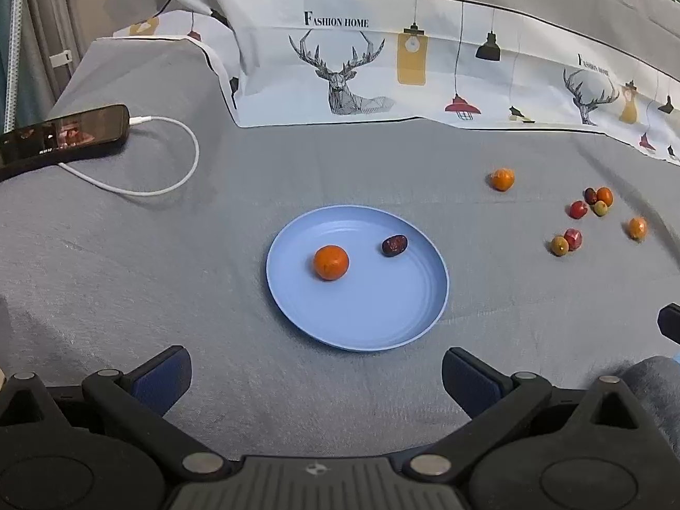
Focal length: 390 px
distance between the phone at [55, 142] and the orange fruit at [331, 262] = 31.0 cm
the blue plate at [383, 321]_width = 20.0 cm
the blue plate at [383, 321] z distance from camera = 39.6 cm
closer to viewer the printed cloth at [435, 76] vs the dark red date at [393, 245] = the dark red date
the orange fruit at [331, 262] width, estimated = 3.9 cm
front-most of the phone at [55, 142], the orange fruit at [331, 262] = the phone
